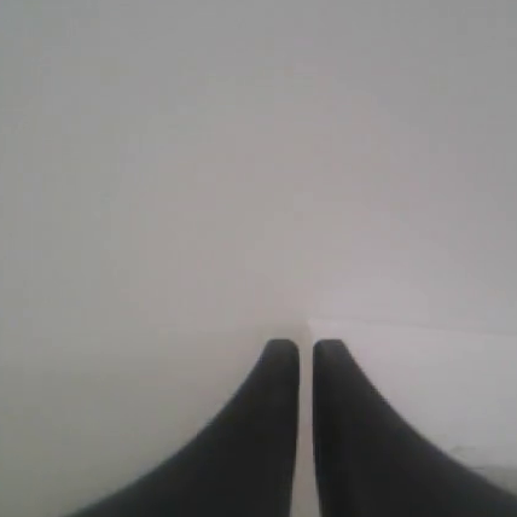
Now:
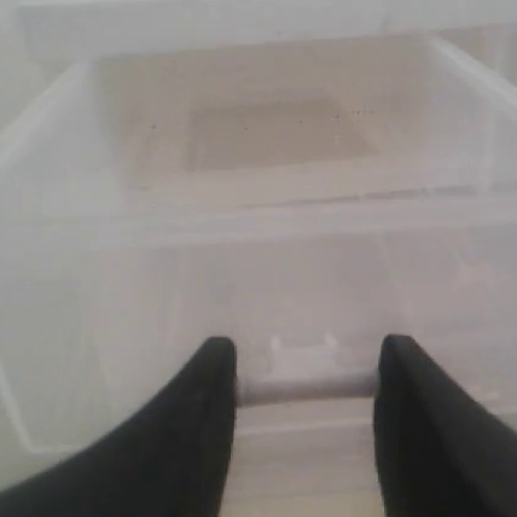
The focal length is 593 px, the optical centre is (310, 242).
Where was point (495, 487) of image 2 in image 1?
on the gripper
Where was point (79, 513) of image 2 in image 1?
on the gripper
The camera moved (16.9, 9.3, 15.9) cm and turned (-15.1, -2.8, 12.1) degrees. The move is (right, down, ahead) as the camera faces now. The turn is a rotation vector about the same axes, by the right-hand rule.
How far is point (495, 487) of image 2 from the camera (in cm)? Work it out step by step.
In image 1: it moves with the camera, so can't triangulate
Depth by eye: about 6.1 cm
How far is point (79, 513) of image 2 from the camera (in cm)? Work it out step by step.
In image 1: it moves with the camera, so can't triangulate
Depth by eye: about 5.9 cm
